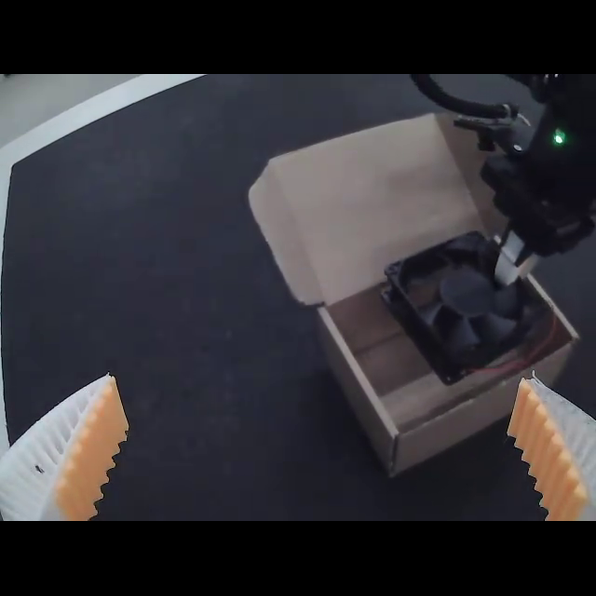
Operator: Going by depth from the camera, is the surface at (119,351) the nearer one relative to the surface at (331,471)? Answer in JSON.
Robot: {"estimate": false}
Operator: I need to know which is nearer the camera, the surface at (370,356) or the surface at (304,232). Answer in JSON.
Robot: {"estimate": "surface at (304,232)"}
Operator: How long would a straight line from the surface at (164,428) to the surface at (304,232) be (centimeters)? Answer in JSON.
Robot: {"estimate_cm": 22.2}
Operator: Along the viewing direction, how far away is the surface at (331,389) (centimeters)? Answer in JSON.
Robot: {"estimate_cm": 45.9}
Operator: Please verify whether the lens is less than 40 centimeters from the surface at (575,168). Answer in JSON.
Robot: {"estimate": true}
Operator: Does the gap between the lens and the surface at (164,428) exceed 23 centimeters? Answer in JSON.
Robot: {"estimate": true}
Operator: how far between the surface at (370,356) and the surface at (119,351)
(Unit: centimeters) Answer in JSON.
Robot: {"estimate_cm": 25.9}
